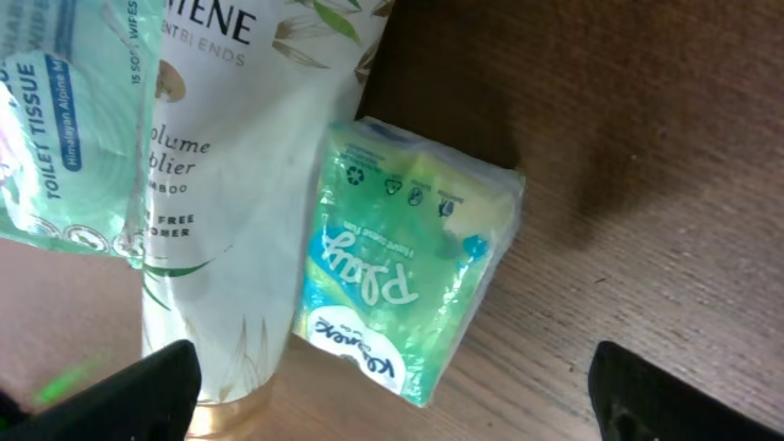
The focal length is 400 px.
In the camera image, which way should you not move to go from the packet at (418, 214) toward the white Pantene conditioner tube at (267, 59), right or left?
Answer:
Right.
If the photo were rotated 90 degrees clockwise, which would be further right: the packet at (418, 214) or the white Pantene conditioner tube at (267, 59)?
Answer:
The white Pantene conditioner tube.
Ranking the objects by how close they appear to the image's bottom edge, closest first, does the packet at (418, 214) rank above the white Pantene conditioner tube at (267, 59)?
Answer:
Yes.
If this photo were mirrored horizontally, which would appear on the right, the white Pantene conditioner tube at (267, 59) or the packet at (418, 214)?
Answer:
The white Pantene conditioner tube.
